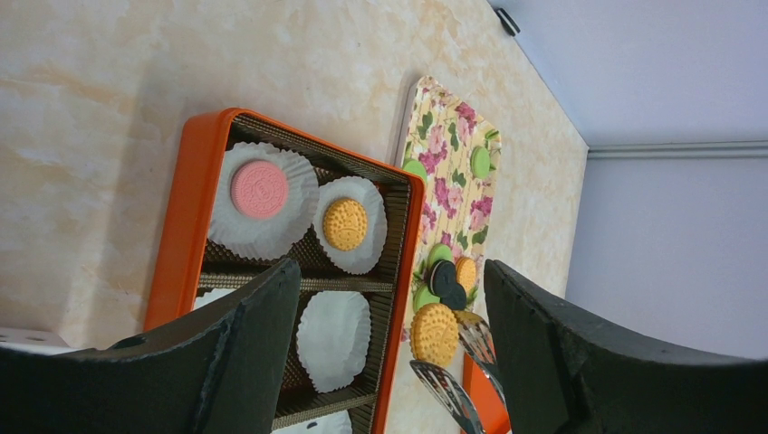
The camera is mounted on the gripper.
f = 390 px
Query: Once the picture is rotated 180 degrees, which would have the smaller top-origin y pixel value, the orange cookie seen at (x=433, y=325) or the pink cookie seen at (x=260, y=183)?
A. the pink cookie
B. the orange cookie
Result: B. the orange cookie
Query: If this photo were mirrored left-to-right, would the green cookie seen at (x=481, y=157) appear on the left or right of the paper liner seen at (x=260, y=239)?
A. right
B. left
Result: B. left
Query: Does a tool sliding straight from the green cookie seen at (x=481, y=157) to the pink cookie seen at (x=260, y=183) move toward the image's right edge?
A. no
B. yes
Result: A. no
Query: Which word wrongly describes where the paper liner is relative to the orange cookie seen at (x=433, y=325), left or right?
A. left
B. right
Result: B. right
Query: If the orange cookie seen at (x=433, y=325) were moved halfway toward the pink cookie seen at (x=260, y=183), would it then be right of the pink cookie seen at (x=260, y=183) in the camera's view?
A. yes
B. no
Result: A. yes
